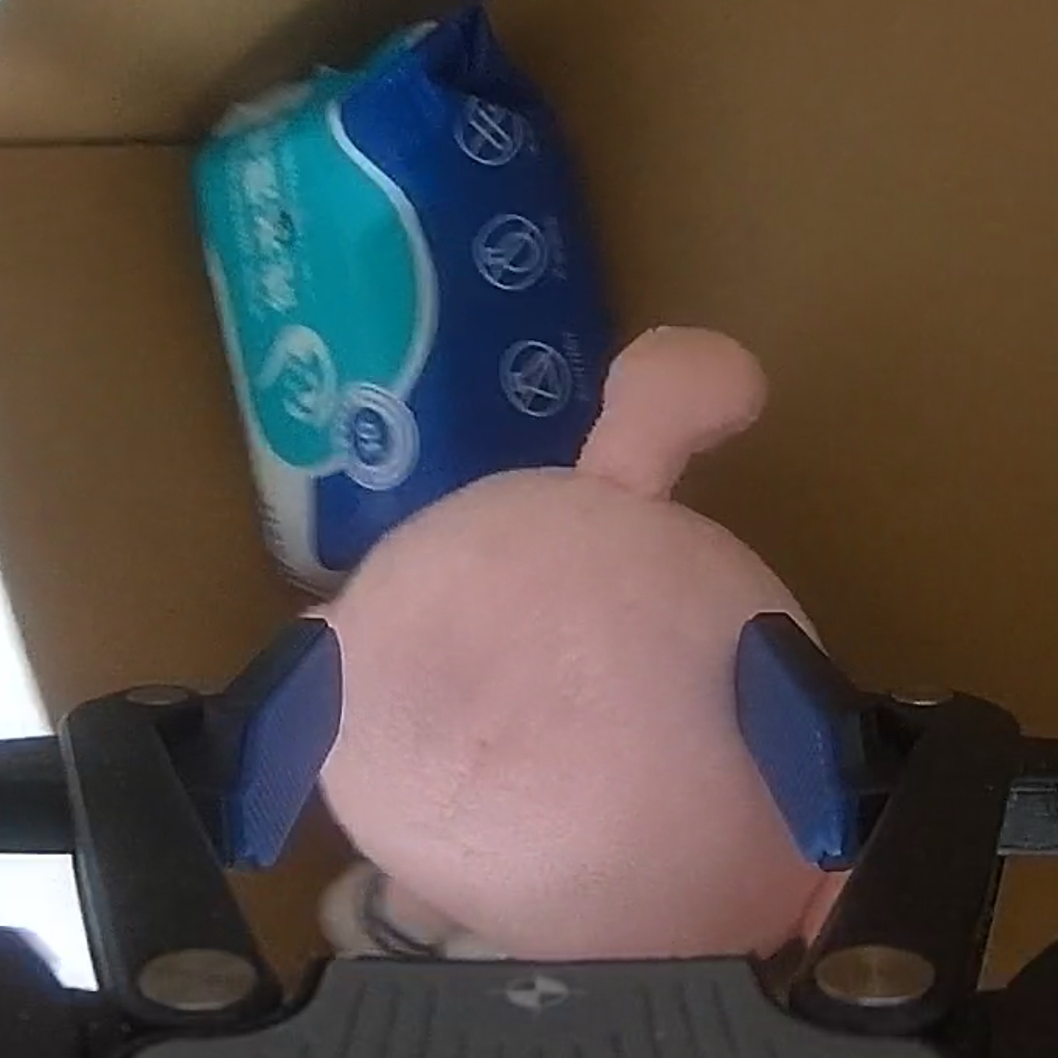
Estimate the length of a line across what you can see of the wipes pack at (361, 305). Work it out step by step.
Physical size: about 8.1 cm
Endpoints: (223, 340), (589, 250)
Size in pixels = sqrt((589 - 223)^2 + (340 - 250)^2) = 377 px
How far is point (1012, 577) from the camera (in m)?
0.203
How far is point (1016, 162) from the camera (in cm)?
19.2
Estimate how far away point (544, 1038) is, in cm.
5.4
